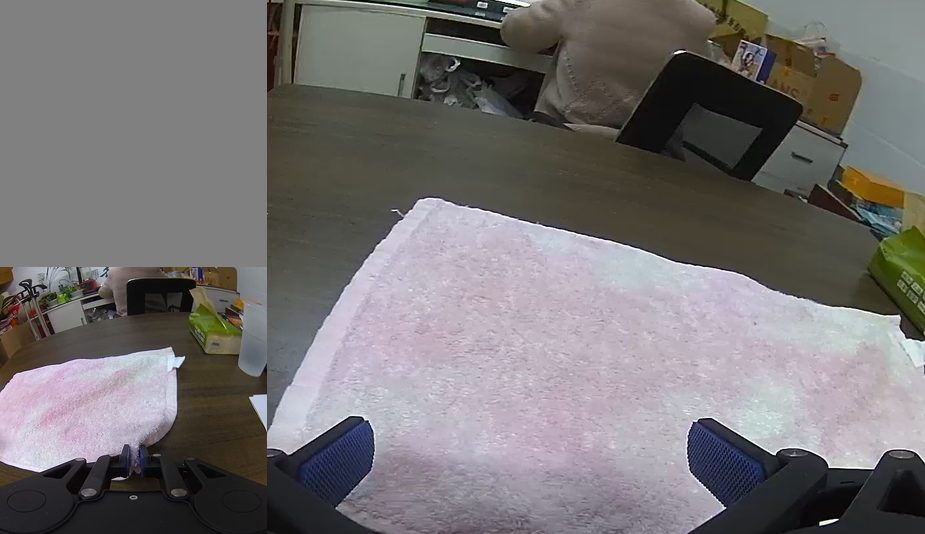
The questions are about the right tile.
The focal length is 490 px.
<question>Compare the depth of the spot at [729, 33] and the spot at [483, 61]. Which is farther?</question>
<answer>the spot at [729, 33]</answer>
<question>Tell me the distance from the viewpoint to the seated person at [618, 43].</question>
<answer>about 109.1 cm</answer>
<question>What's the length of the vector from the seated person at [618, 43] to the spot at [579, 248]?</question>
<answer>about 90.3 cm</answer>
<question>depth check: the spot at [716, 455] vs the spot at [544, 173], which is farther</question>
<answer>the spot at [544, 173]</answer>
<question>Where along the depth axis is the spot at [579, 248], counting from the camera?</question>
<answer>about 35.8 cm</answer>
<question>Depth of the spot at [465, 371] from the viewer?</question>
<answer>about 21.9 cm</answer>
